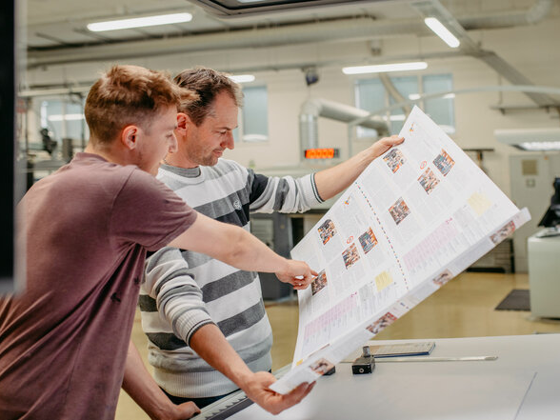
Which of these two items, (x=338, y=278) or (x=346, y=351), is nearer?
(x=346, y=351)

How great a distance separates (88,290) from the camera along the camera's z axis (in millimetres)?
1055

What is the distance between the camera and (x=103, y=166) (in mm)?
1085

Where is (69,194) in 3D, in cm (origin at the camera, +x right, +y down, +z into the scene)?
(-36, -3, 104)

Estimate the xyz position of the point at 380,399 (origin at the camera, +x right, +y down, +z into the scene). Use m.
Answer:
(0.23, 0.43, 1.37)

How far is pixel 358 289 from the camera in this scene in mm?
1226

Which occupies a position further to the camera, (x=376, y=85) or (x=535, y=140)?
(x=376, y=85)

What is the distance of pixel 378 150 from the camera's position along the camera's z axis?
172 centimetres

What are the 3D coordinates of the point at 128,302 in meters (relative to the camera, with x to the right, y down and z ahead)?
(-0.28, 0.17, 1.13)

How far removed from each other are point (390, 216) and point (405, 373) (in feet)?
1.62

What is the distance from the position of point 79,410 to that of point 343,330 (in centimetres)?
48

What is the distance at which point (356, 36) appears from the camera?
1069 cm

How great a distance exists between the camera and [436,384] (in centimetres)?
146

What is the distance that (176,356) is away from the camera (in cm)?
162

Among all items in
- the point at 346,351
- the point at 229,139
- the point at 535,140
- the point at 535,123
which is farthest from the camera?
the point at 535,123

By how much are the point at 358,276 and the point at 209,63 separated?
533 inches

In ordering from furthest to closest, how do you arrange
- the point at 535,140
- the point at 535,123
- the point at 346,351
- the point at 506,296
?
the point at 535,123 → the point at 506,296 → the point at 535,140 → the point at 346,351

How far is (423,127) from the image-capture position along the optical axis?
1.46 m

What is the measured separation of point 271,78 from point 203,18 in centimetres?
268

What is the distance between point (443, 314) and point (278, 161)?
262 inches

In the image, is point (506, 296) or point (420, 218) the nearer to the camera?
point (420, 218)

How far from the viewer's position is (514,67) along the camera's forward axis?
11.7m

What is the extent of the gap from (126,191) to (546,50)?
40.1 feet
